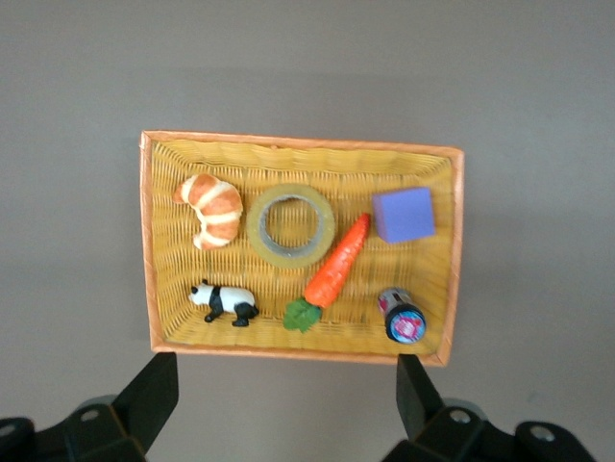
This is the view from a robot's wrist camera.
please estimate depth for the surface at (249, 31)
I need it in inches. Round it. 19 inches.
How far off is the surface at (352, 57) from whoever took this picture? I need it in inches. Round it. 19 inches.
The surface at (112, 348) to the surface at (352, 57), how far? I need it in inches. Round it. 21 inches.
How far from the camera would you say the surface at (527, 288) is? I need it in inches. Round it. 21 inches.
